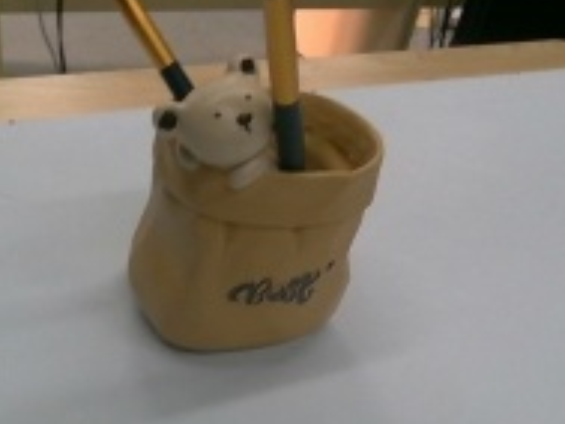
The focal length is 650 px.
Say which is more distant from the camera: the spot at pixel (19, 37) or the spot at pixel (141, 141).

The spot at pixel (19, 37)

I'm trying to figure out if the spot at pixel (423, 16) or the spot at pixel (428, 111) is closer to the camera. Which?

The spot at pixel (428, 111)

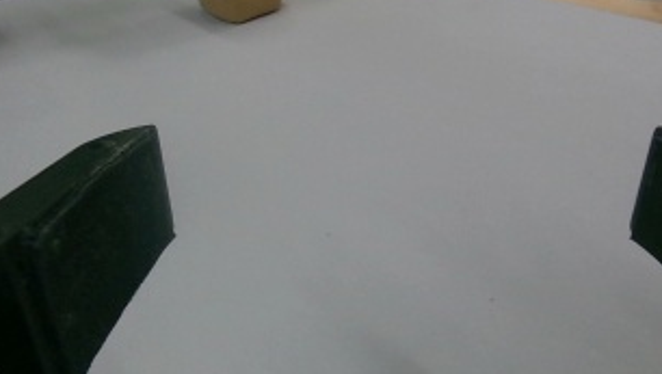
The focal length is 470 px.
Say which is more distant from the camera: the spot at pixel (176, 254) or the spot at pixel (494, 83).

The spot at pixel (494, 83)

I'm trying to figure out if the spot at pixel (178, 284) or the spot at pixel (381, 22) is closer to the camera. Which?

The spot at pixel (178, 284)

